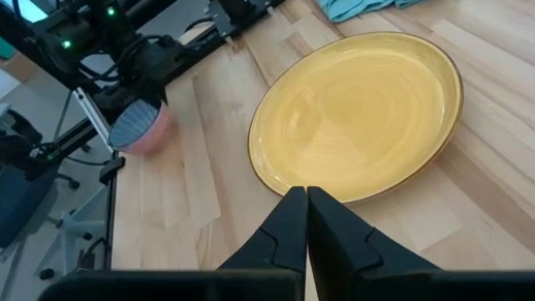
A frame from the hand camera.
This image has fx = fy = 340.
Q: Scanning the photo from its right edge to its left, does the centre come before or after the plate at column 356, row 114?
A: after
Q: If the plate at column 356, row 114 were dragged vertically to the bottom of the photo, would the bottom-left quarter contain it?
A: no
